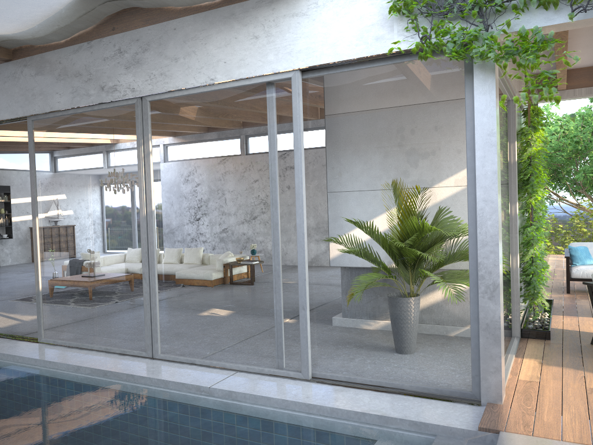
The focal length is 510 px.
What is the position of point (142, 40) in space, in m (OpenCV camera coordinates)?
(-1.58, -1.87, 5.26)

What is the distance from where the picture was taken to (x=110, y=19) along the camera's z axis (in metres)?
5.48

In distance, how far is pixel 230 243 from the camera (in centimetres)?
488

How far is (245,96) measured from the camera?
4735mm

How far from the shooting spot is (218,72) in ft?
15.9

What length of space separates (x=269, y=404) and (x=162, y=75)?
3.31 m

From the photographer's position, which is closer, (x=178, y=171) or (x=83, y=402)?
(x=83, y=402)

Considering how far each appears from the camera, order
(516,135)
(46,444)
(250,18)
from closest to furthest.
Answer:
(46,444), (250,18), (516,135)

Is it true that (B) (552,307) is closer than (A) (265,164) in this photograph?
No

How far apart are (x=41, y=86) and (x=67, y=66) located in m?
0.48

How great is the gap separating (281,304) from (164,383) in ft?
4.29

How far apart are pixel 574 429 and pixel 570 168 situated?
15173mm

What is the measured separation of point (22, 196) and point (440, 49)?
1633 centimetres

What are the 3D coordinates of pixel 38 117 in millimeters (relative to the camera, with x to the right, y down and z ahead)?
(-3046, -1241, 6063)

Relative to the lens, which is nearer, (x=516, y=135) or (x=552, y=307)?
(x=516, y=135)

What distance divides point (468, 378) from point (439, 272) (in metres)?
0.84

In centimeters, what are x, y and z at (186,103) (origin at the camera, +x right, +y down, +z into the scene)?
(-108, -117, 505)

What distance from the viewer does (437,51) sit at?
3995 mm

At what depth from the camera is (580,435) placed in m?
3.27

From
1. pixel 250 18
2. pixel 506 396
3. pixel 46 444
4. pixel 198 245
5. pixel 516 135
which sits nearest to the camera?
pixel 46 444

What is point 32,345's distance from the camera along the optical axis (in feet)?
20.1

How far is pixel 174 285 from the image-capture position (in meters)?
5.22

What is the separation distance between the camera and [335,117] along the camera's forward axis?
4.42 m
